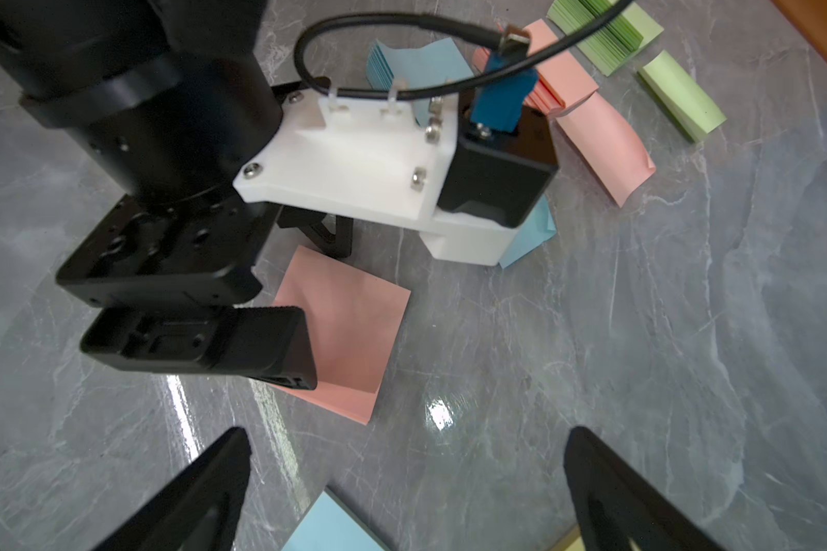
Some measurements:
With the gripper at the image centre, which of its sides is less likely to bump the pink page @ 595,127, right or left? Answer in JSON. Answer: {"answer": "left"}
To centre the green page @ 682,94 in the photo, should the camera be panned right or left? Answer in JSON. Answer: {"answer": "right"}
